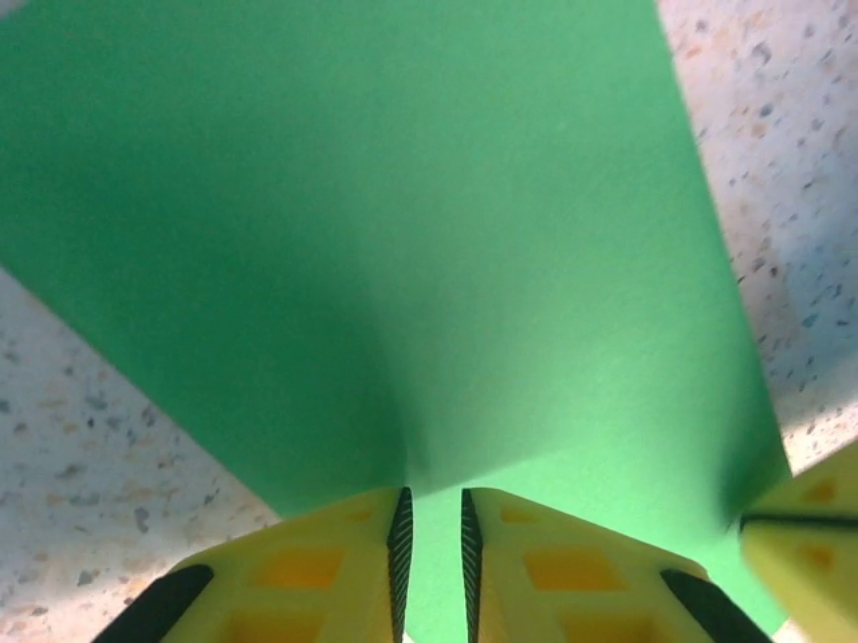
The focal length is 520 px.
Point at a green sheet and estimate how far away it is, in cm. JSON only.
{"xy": [392, 241], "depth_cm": 8.4}
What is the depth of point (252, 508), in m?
0.092
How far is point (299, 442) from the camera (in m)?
0.091
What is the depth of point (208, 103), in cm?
7.0
